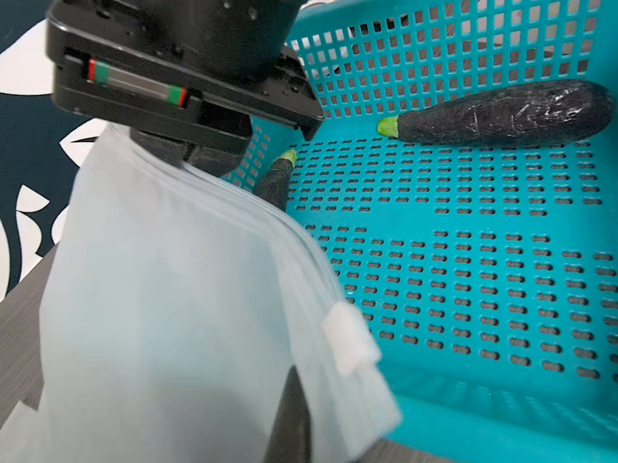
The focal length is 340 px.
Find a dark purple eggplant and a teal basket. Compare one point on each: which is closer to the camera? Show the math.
Dark purple eggplant: at (541, 113), depth ≈ 22.5 cm
Teal basket: at (557, 280), depth ≈ 20.3 cm
Comparison: 20.3 < 22.5
Answer: teal basket
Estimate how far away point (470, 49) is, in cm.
25.9
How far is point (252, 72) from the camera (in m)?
0.131
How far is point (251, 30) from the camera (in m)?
0.118
